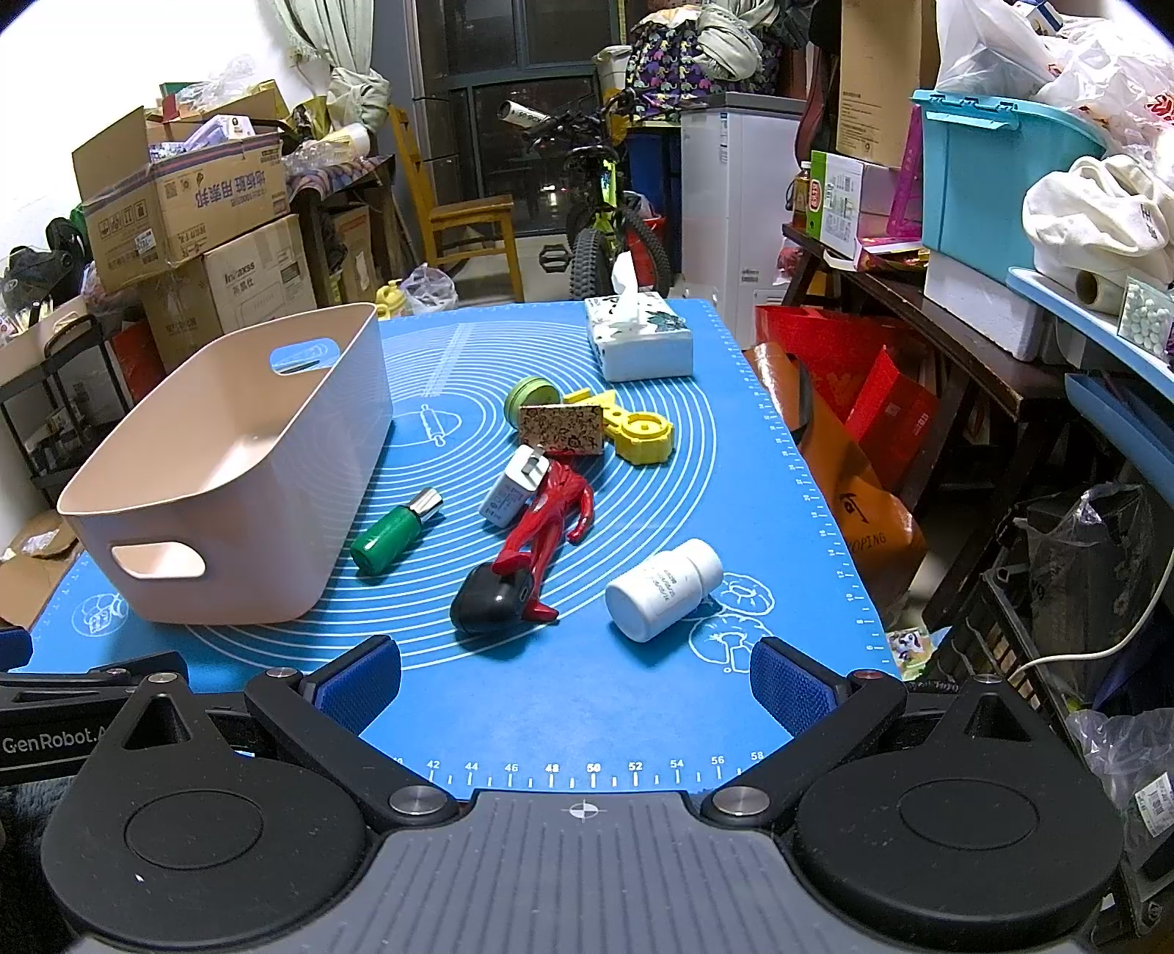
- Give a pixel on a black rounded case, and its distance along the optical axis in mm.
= (x=489, y=601), 293 mm
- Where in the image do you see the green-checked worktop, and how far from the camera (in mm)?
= no green-checked worktop in this image
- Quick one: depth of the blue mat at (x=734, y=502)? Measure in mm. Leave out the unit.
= 387
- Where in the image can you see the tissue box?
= (x=638, y=340)
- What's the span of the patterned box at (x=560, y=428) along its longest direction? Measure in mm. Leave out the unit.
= 62
